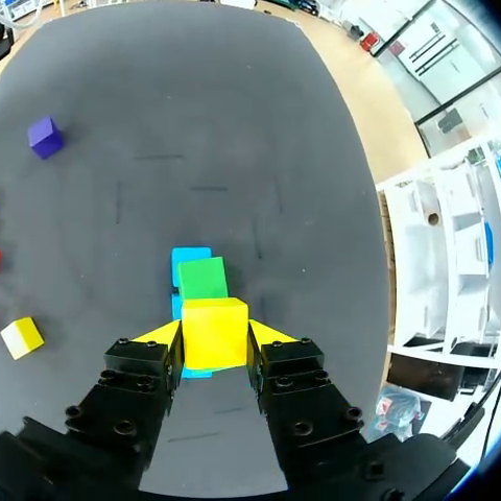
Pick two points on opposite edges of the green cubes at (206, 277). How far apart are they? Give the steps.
Real span ≈ 3.0 cm
Edge pixels: (178, 281), (224, 276)
Span in pixels = √((224 − 178)² + (281 − 276)²) = 46 px
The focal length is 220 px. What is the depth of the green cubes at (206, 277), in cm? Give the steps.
Depth = focal length × real span / span in pixels = 220 × 3.0 / 46 = 14.3 cm
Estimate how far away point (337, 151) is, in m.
0.263
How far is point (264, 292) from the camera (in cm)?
20.9
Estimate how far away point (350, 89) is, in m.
1.423
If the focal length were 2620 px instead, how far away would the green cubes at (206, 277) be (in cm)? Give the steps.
Depth = focal length × real span / span in pixels = 2620 × 3.0 / 46 = 170.9 cm
